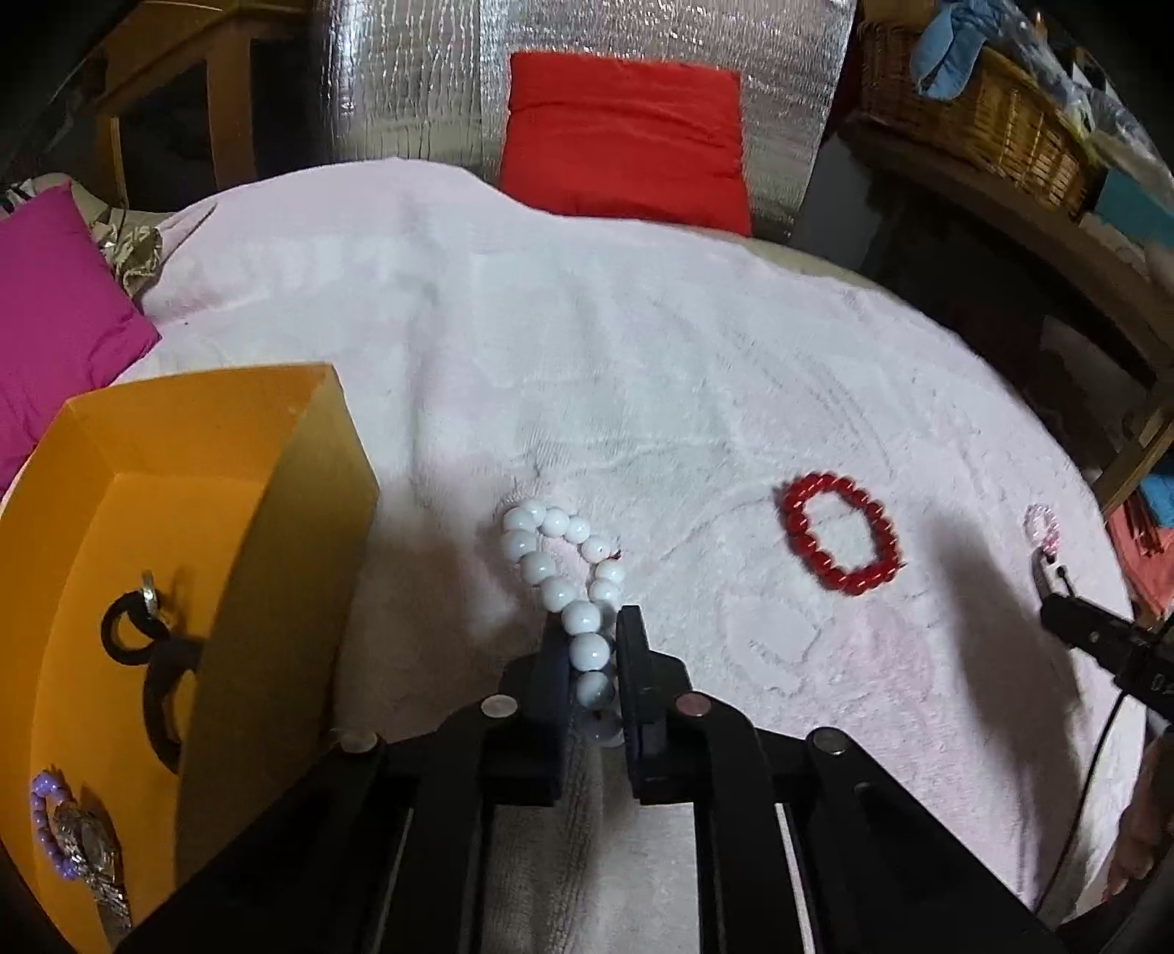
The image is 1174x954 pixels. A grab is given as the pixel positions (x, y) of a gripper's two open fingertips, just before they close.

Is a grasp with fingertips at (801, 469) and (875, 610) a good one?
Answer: Yes

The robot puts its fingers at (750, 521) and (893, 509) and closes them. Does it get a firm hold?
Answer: Yes

